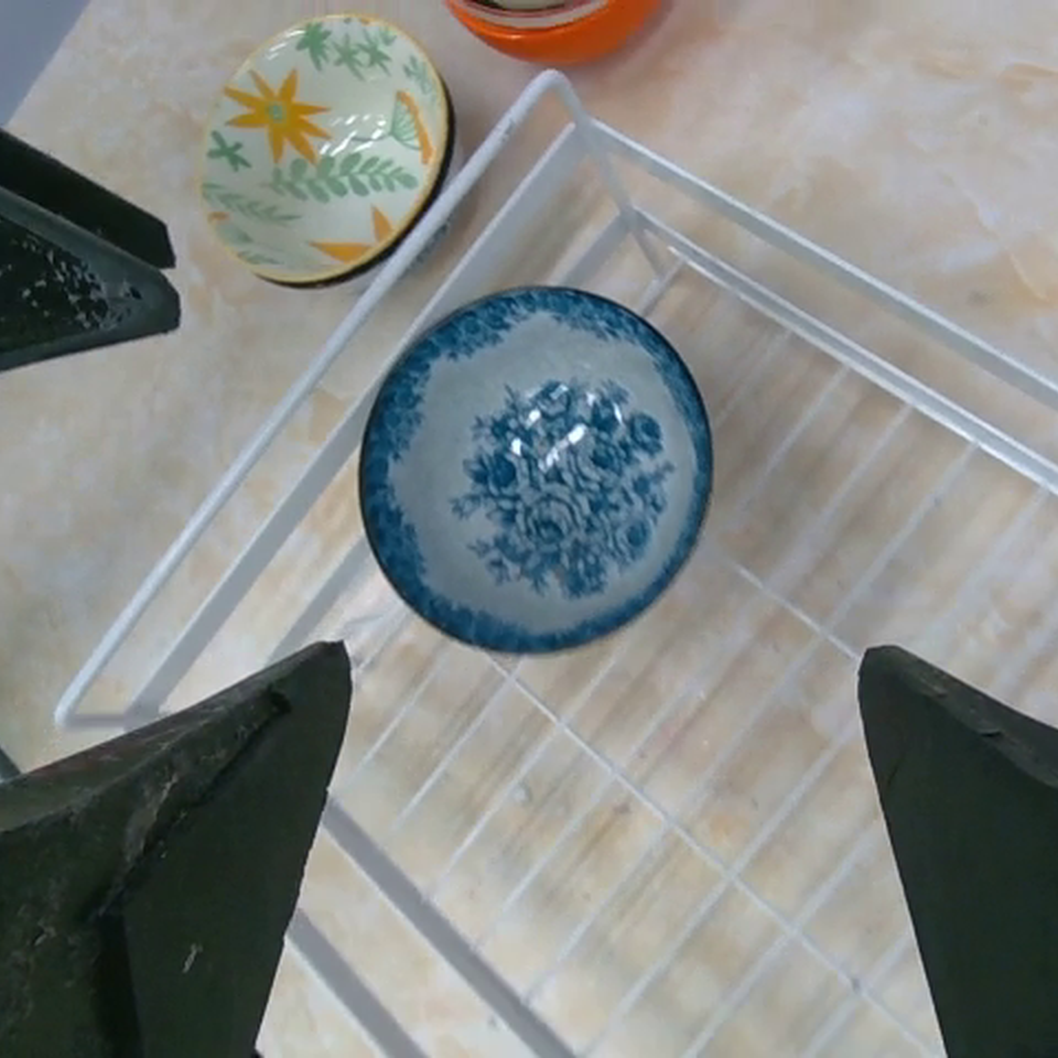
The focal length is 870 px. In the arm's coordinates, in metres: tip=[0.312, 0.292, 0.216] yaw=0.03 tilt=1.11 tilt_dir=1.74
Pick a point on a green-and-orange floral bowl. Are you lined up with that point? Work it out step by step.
Green-and-orange floral bowl: at (329, 137)
Going straight down, the gripper lands at: (753, 695)
Gap right in the picture ~ -0.189 m
Gap up in the picture ~ 0.263 m
Picture right, in the arm's axes = (cos(yaw), sin(yaw)) = (cos(0.03), sin(0.03)) = (1.000, 0.030)
Picture up, in the arm's axes = (-sin(yaw), cos(yaw)) = (-0.030, 1.000)
Move = gap right * picture right + gap up * picture up = -0.189 * (1.000, 0.030) + 0.263 * (-0.030, 1.000) = (-0.197, 0.257) m
New position = tip + move = (0.312, 0.292) + (-0.197, 0.257) = (0.115, 0.549) m
Length of the move = sqrt((-0.197)**2 + 0.257**2) = 0.324 m
Lined up (within 0.02 m)? 0.324 >= 0.02, so no
